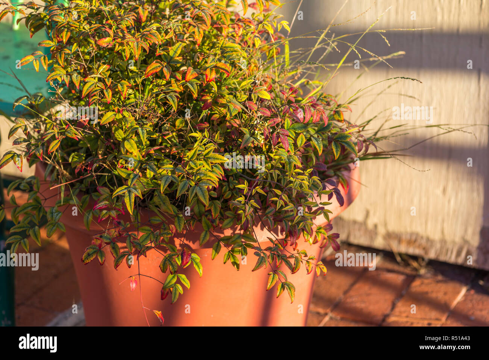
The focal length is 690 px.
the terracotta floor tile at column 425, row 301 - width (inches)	3.7
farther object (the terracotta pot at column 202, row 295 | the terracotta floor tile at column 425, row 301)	terracotta floor tile
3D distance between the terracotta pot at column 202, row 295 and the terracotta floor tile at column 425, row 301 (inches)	20.7
